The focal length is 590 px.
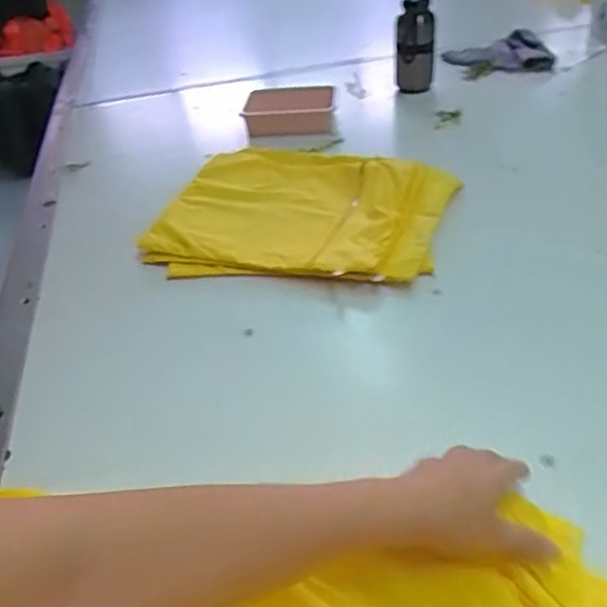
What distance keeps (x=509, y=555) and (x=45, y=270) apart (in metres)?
0.643

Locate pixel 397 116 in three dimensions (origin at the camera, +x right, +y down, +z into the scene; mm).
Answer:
(189, -376, 1196)

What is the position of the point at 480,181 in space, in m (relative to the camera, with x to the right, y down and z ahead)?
(0.245, -0.168, 0.820)

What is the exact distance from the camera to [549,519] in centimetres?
44.5

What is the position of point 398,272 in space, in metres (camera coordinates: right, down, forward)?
(0.111, -0.036, 0.696)

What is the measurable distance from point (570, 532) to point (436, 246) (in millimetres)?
371

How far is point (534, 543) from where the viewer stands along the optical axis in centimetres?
40.0

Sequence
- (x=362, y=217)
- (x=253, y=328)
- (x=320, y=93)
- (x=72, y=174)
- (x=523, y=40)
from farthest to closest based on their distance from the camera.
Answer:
(x=523, y=40), (x=320, y=93), (x=72, y=174), (x=362, y=217), (x=253, y=328)

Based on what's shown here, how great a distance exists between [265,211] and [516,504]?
0.544m

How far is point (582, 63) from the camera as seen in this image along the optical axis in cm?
123.1

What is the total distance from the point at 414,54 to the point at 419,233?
557 mm

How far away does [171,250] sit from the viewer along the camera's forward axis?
0.780m

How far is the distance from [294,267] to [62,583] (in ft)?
1.608

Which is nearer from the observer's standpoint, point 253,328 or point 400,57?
point 253,328

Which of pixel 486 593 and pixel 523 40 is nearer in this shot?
pixel 486 593

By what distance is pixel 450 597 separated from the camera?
400 millimetres

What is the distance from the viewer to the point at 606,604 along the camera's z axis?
15.96 inches

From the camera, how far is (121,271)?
0.770m

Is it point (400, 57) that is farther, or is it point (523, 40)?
point (523, 40)

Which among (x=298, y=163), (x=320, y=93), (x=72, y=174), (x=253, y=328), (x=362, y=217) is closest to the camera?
(x=253, y=328)

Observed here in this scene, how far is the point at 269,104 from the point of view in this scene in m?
1.080

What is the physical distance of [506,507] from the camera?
1.459 ft

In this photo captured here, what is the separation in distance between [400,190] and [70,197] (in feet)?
2.009
